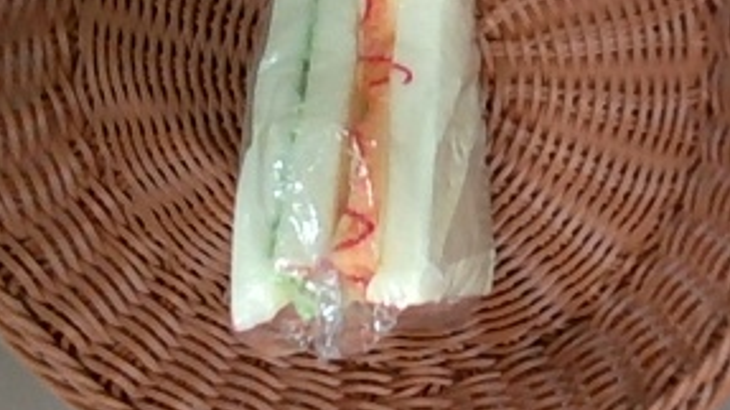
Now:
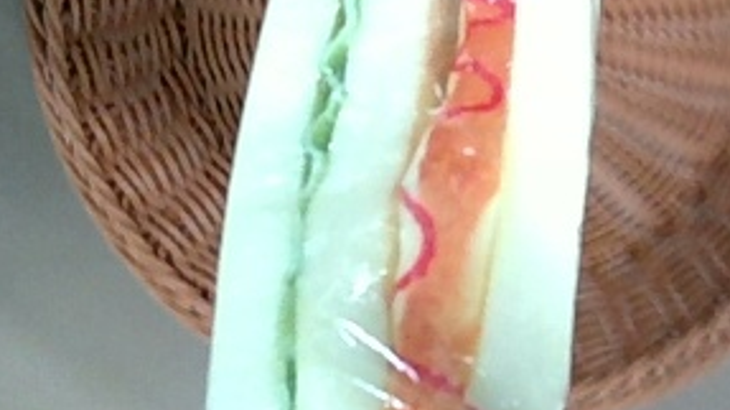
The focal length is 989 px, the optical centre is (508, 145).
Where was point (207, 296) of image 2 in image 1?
[60, 342]
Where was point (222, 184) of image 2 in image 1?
[96, 216]
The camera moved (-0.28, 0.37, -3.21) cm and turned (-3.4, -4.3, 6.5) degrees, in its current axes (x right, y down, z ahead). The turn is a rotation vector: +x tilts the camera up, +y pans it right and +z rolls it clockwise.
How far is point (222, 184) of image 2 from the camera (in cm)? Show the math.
Match in image 1: (96, 216)
Lens distortion: small
Corrected for the turn = (96, 216) rotated by (3.4, 4.3, -6.5) degrees = (189, 197)
Shift in x = 189 - 222 = -33 px
Pixels from centre = 189 - 508 = -319 px
Depth = (focal length · move right - pixels from centre · move ahead) / shift = (989 · (-0.28) - (-319) · (-3.21)) / (-33) = (-276.92 - 1023.99) / (-33) = -1300.91 / (-33) = 39.4 cm
